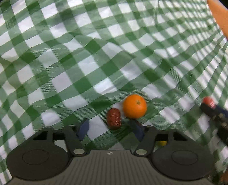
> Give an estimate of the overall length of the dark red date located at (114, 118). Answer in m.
0.033
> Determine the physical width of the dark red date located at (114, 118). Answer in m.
0.022
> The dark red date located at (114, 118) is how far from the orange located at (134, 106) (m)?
0.035
